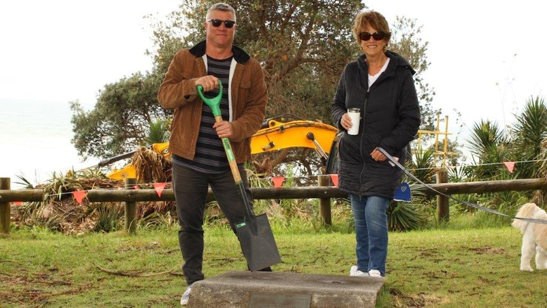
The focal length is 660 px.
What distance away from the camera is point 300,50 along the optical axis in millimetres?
17188

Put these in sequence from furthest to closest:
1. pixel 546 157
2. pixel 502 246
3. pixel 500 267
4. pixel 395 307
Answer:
pixel 546 157
pixel 502 246
pixel 500 267
pixel 395 307

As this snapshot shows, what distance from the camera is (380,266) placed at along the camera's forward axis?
15.1ft

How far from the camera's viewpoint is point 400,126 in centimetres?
448

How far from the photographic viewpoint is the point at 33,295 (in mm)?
5305

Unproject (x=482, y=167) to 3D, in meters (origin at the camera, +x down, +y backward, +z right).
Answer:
(0.23, -11.54, 3.67)

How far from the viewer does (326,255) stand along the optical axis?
680cm

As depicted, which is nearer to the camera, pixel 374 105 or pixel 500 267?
pixel 374 105

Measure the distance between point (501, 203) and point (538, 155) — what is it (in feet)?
3.19

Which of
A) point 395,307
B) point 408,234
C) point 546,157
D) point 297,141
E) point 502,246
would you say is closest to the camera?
point 395,307

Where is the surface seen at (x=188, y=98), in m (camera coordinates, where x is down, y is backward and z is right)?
(-0.37, -4.39, -0.57)

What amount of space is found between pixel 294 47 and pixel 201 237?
42.8 feet

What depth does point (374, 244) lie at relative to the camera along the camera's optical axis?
456cm

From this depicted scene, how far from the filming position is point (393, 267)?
19.6ft

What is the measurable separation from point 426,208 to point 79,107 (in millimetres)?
15569

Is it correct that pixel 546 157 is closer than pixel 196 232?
No

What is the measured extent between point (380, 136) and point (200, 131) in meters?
1.24

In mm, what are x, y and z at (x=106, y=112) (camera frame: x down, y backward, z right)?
(-1390, -21797, -5527)

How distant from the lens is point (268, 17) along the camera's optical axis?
17.2 metres

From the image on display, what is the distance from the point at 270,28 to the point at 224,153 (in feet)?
42.5

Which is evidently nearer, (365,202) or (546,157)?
(365,202)

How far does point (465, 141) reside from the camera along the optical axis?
1238 centimetres

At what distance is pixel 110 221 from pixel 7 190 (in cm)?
163
